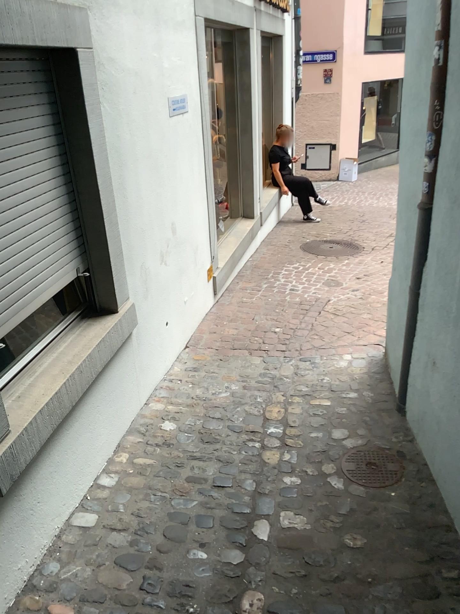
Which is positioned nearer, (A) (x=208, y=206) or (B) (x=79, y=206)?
(B) (x=79, y=206)

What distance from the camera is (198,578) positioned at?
72.4 inches

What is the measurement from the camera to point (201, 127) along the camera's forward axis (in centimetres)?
382

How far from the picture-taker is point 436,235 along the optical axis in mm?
2105

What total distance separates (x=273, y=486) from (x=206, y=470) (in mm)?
328

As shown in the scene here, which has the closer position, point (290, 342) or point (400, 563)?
point (400, 563)

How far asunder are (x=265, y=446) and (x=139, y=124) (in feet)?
5.83

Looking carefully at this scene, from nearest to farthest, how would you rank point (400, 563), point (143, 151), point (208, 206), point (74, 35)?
point (400, 563) → point (74, 35) → point (143, 151) → point (208, 206)

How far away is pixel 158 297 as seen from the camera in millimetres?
3057

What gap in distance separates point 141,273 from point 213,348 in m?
1.02

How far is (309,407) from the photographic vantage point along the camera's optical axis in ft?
9.38

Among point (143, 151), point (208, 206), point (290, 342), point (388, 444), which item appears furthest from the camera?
point (208, 206)

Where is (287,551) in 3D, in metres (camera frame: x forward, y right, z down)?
(1.94, 0.22, 0.96)

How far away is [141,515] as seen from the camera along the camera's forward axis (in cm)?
211

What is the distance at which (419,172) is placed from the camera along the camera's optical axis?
7.41ft

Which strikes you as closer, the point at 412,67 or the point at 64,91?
the point at 64,91

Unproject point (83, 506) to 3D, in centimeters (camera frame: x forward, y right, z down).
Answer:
(215, -61, 87)

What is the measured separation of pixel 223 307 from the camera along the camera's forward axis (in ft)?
14.1

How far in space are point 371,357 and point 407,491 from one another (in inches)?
48.8

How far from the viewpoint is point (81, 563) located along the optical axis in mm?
1888

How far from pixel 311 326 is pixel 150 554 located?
2.29m

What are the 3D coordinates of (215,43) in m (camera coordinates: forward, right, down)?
(4.80, -0.13, -2.42)

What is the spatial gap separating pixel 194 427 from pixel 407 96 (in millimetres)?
1952
